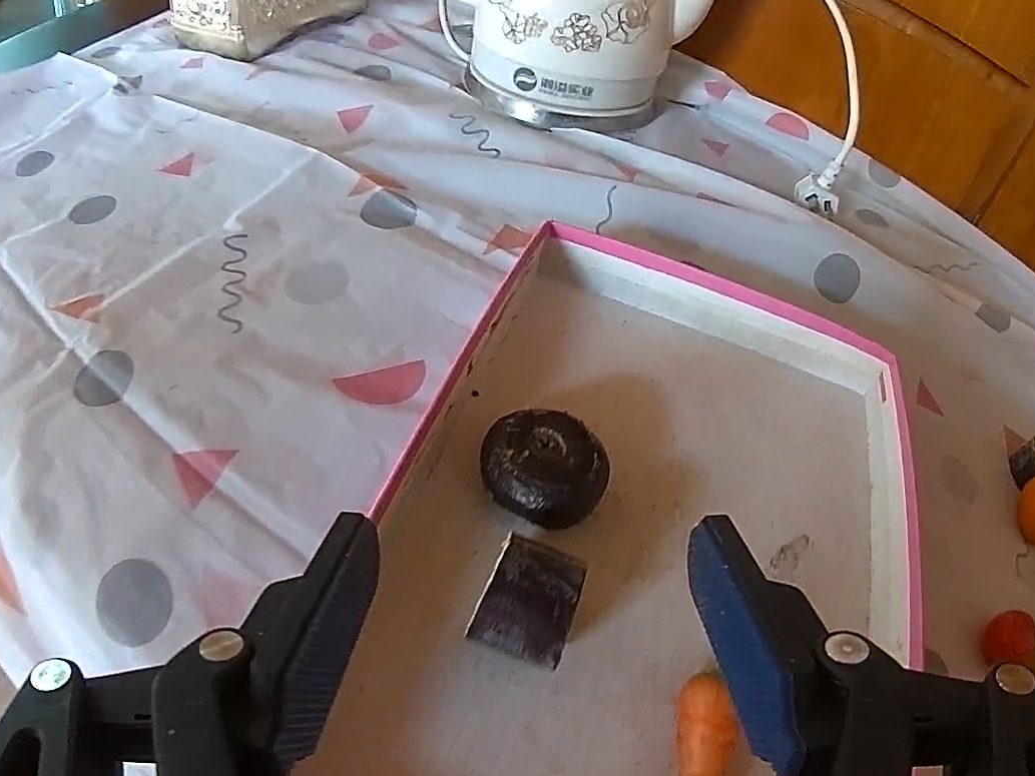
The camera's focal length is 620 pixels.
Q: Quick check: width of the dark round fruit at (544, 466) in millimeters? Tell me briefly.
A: Best guess: 45 mm.
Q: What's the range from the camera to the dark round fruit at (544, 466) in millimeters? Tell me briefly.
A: 204 mm, roughly.
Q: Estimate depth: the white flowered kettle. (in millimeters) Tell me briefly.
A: Around 357 mm.
